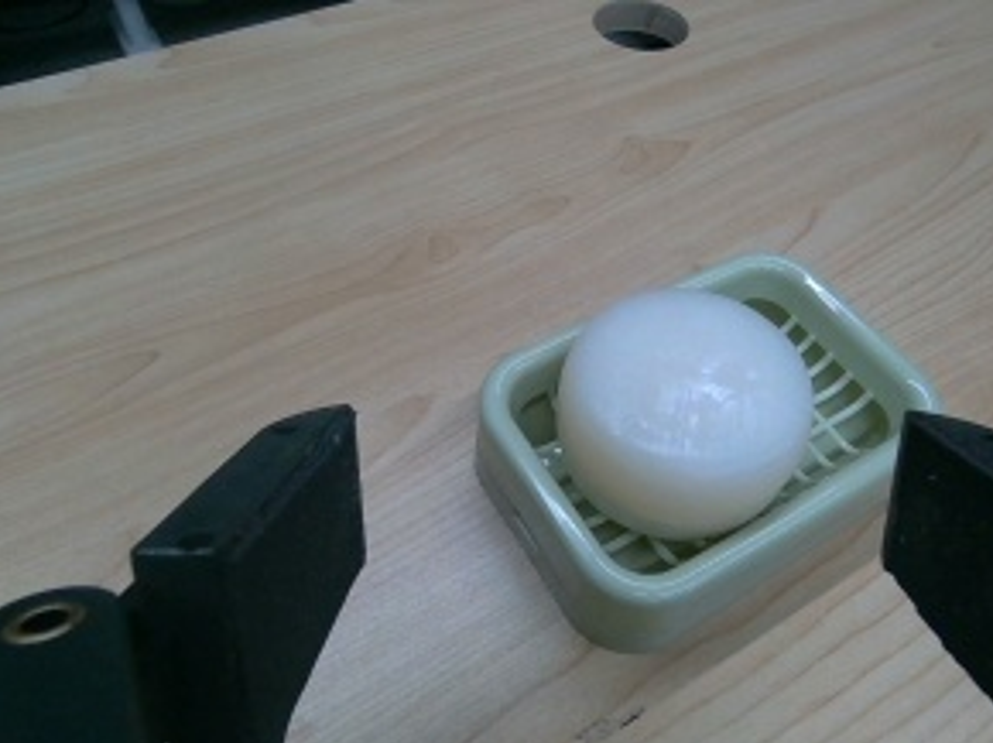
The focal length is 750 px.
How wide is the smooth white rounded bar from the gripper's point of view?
about 6.3 cm
